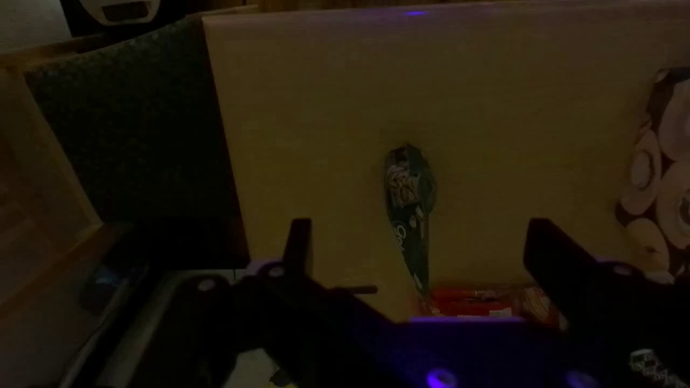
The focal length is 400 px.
(1) Tell which is farther away: the point at x=23, y=126 or the table at x=324, y=97. Tell me briefly.
Solution: That's the point at x=23, y=126.
(2) how far away is the sachet at x=408, y=215 from the camera in this shot
Give it in cm. Tell me briefly.
Solution: The camera is 44.8cm from the sachet at x=408, y=215.
(3) Tell me the distance from the viewpoint to the point at x=294, y=98. Give it in cm. Tell me briefly.
Solution: It's 51.0cm away.
(4) Camera-to-point at x=144, y=85 range? Give it in cm. Tell me briefly.
Solution: Roughly 79.9cm from the viewpoint.
